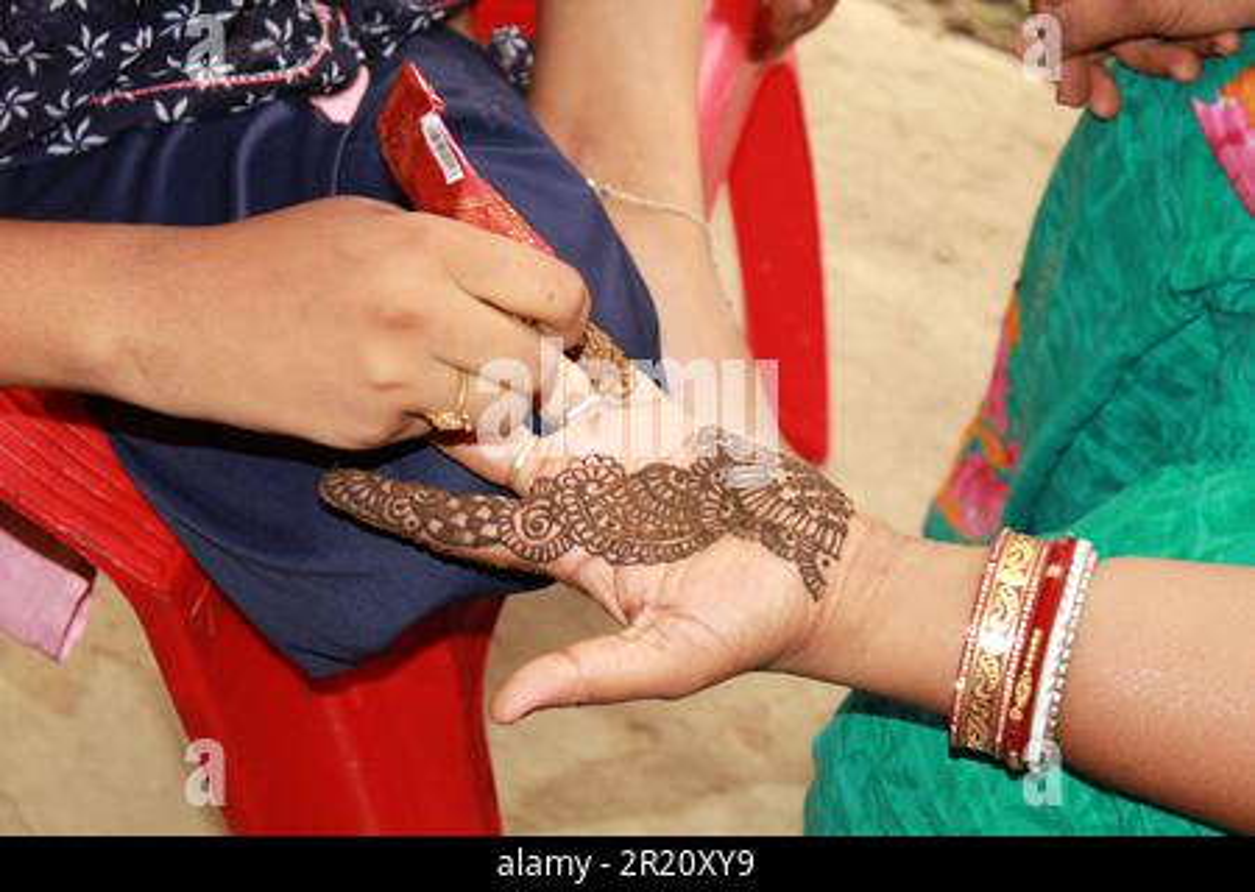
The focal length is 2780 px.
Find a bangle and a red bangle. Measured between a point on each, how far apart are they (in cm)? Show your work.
Bangle: pixel (1019, 648), depth ≈ 77.4 cm
Red bangle: pixel (1036, 653), depth ≈ 77.0 cm
Difference in the image plane ≈ 0.4 cm
Depth difference = 77.4 − 77.0 = 0.4 cm
Total distance = √(difference in the image plane² + depth difference²) = √(0.4² + 0.4²) = 0.6 cm
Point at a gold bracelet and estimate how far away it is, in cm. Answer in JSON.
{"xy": [994, 639], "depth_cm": 78.0}
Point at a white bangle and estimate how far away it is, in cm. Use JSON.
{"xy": [1058, 656], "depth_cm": 76.8}
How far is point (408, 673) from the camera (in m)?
0.935
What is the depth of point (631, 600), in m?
0.803
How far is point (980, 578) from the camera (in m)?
0.795
